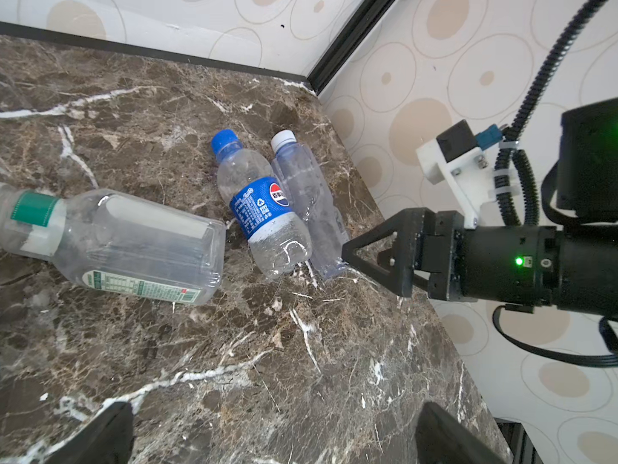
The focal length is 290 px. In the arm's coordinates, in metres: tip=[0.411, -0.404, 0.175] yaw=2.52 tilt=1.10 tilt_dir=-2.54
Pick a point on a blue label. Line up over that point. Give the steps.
Blue label: pixel (259, 203)
Going straight down, the gripper lands at: (151, 430)
Gap right in the picture ≈ 0.052 m
Gap up in the picture ≈ 0.180 m
Picture right, in the arm's axes = (cos(yaw), sin(yaw)) = (cos(2.52), sin(2.52)) = (-0.813, 0.582)
Picture up, in the arm's axes = (-sin(yaw), cos(yaw)) = (-0.582, -0.813)
Move = gap right × picture right + gap up × picture up = 0.052 × (-0.813, 0.582) + 0.180 × (-0.582, -0.813) = (-0.147, -0.116) m
Goal = tip + move = (0.411, -0.404) + (-0.147, -0.116) = (0.264, -0.520) m
Length of the move = √((-0.147)² + (-0.116)²) = 0.187 m
Lined up to begin with (within 0.02 m)? 0.187 ≥ 0.02, so no
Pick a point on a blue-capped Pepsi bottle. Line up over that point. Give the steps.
Blue-capped Pepsi bottle: pixel (276, 231)
Going straight down, the gripper lands at: (151, 430)
Gap right in the picture ≈ 0.071 m
Gap up in the picture ≈ 0.155 m
Picture right, in the arm's axes = (cos(yaw), sin(yaw)) = (cos(2.52), sin(2.52)) = (-0.813, 0.582)
Picture up, in the arm's axes = (-sin(yaw), cos(yaw)) = (-0.582, -0.813)
Move = gap right × picture right + gap up × picture up = 0.071 × (-0.813, 0.582) + 0.155 × (-0.582, -0.813) = (-0.148, -0.085) m
Goal = tip + move = (0.411, -0.404) + (-0.148, -0.085) = (0.263, -0.489) m
Length of the move = √((-0.148)² + (-0.085)²) = 0.171 m
Lined up to begin with (within 0.02 m)? 0.171 ≥ 0.02, so no
